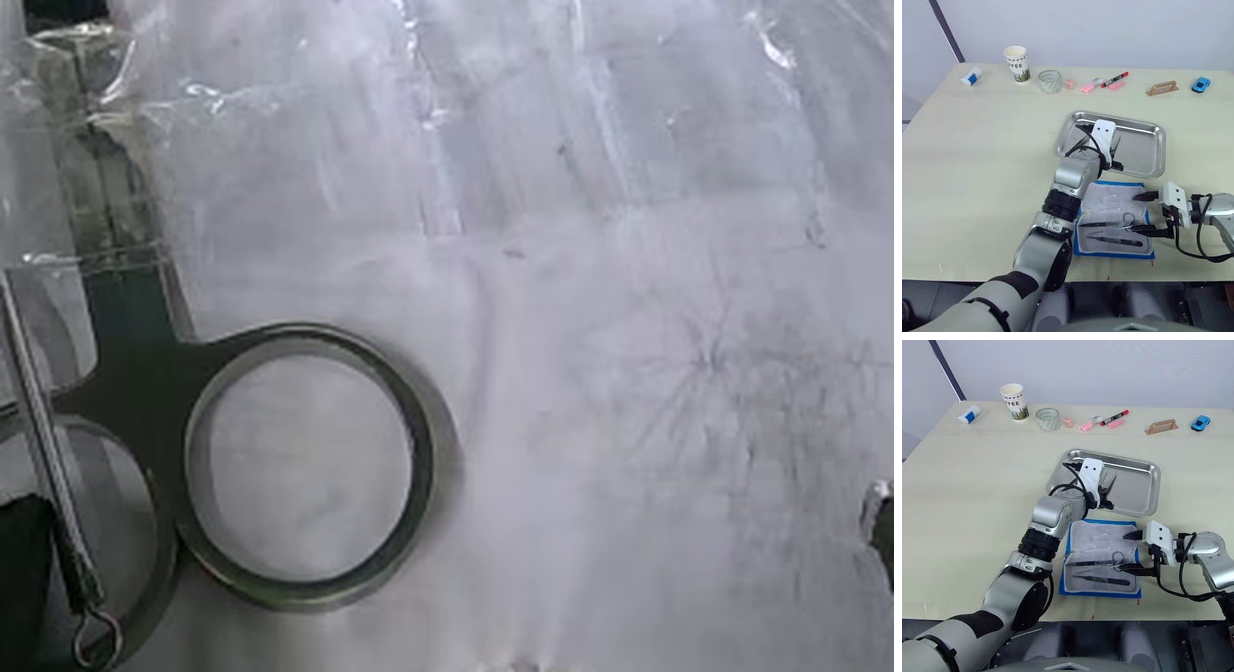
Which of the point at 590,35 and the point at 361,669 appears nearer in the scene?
the point at 361,669

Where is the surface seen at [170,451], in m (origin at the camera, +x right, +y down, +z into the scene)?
(-0.024, 0.010, 0.104)

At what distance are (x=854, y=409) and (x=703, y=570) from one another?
0.87 inches

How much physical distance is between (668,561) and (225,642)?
0.125ft

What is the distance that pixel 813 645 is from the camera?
10.1 cm

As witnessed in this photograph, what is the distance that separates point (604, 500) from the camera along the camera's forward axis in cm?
11.0

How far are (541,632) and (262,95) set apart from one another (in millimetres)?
62

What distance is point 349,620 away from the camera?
10.2 cm

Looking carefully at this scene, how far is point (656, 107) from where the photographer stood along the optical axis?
0.13 metres

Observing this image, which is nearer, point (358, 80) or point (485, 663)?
point (485, 663)

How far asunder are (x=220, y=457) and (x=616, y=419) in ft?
0.12

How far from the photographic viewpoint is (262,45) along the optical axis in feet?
0.44

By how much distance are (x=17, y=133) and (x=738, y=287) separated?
73mm

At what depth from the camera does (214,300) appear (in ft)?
0.38

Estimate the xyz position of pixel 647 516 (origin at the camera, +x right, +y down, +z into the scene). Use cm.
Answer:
(1.7, 1.6, 10.8)

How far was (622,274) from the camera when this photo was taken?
0.12 meters

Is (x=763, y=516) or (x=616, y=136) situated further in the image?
(x=616, y=136)

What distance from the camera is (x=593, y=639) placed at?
0.333ft

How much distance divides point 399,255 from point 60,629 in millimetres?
49

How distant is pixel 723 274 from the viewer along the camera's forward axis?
0.408 feet

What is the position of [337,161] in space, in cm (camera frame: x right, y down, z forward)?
(-1.1, -1.8, 12.7)
